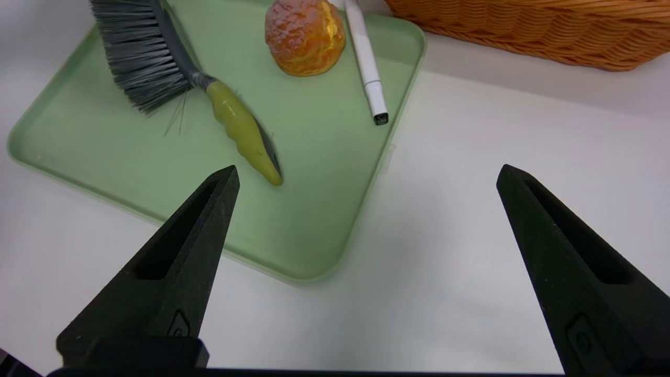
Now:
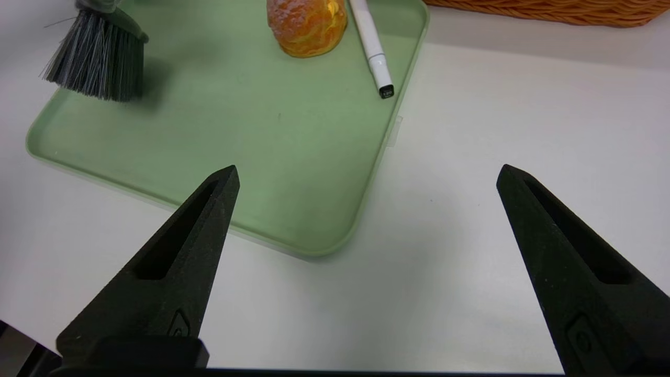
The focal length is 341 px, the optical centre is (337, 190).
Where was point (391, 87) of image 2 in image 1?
[386, 115]
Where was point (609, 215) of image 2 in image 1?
hidden
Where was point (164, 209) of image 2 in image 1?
[152, 225]
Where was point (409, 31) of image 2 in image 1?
[405, 57]
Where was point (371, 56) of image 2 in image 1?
[368, 82]
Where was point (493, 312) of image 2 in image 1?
[476, 346]
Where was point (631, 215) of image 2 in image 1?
hidden
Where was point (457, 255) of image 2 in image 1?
[444, 287]
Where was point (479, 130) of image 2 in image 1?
[470, 163]
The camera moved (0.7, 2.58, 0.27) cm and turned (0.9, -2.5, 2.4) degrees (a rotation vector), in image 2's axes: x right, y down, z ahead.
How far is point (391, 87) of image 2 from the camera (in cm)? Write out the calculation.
Same point in image 1: (386, 115)
Lens distortion: small
With the camera's turn undone = (386, 115) rotated by (-0.9, 2.5, -2.4) degrees = (398, 118)
Disparity in y = 118 - 87 = 31 px
Pixels from centre = 118 - 190 = -72 px
Depth = (focal length · move down - pixels from centre · move ahead) / disparity = (341 · 2.58 - (-72) · 0.27) / 31 = (879.78 - (-19.44)) / 31 = 899.22 / 31 = 29.0 cm
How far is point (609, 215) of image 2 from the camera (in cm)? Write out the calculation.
Same point in image 1: hidden, so can't triangulate
Estimated depth ≈ 23.3 cm
